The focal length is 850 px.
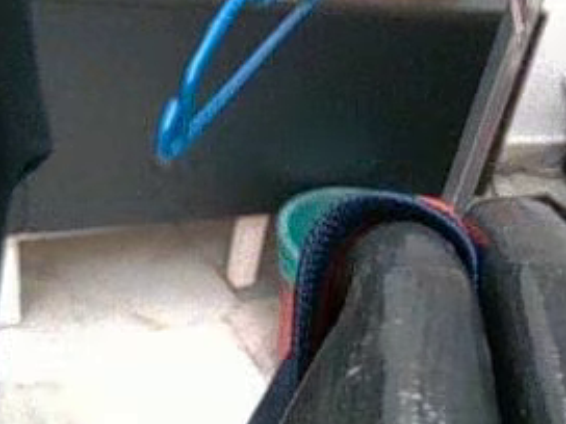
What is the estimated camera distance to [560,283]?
0.224 feet

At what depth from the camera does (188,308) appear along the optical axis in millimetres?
1325

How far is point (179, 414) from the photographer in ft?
3.734

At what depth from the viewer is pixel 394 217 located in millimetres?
85

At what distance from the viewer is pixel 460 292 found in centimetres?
6.9

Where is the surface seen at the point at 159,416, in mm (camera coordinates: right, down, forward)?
(-163, 272, 1128)

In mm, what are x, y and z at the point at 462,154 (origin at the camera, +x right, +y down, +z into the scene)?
(166, -53, 771)

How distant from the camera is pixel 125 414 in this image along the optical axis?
1.123 m

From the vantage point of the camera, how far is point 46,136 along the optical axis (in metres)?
0.678

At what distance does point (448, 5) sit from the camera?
3.737 feet

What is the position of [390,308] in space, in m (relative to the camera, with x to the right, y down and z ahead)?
(0.008, 0.008, 0.065)

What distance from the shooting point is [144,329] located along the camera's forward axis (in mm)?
1267
